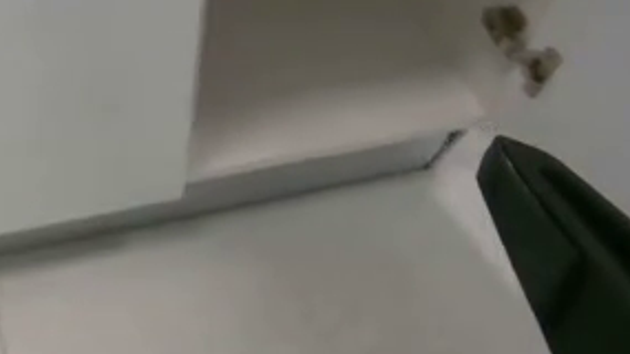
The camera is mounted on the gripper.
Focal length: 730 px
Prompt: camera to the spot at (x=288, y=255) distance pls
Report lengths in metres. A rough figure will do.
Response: around 0.79 metres

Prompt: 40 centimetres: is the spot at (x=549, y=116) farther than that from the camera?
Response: yes

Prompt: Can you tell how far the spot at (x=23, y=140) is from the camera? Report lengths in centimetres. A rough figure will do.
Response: around 54 centimetres

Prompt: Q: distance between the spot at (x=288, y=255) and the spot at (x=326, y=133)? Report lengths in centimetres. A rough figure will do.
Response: around 14 centimetres

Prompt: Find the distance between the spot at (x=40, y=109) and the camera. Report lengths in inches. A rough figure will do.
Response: around 21 inches

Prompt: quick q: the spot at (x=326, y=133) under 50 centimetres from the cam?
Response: no

